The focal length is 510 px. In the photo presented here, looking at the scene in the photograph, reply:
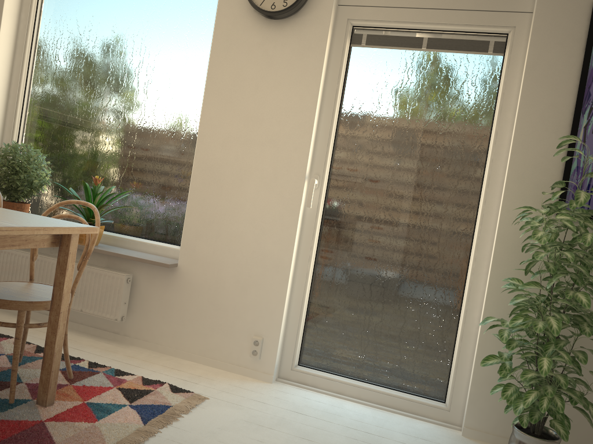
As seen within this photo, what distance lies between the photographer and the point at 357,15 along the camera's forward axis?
2.74 m

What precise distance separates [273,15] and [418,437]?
223 centimetres

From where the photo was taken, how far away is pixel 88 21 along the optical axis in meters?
3.37

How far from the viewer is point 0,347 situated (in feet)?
8.60

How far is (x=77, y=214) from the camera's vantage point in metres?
3.05

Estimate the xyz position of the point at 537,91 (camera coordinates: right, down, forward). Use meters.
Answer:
(1.13, -0.60, 2.40)

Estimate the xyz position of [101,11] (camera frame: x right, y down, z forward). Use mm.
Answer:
(-1268, -1349, 3341)

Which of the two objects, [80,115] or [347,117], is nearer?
[347,117]

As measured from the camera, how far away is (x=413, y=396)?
265 centimetres

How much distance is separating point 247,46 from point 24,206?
68.4 inches

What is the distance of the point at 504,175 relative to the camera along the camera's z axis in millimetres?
2514

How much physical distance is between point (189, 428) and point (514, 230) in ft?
5.58

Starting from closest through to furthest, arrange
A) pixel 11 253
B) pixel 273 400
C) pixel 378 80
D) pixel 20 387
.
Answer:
pixel 20 387 → pixel 273 400 → pixel 378 80 → pixel 11 253

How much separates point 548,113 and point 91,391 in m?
2.43

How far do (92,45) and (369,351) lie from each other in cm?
259

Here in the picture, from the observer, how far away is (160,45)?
3.21m

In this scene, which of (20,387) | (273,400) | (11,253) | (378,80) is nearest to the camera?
(20,387)

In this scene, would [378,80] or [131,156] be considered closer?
[378,80]

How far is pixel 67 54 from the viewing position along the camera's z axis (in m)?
3.42

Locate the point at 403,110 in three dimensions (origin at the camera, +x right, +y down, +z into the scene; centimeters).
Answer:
(56, -57, 270)

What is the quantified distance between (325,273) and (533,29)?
1.58 m

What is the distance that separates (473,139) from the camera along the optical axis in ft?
8.51

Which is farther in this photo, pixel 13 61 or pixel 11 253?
pixel 13 61
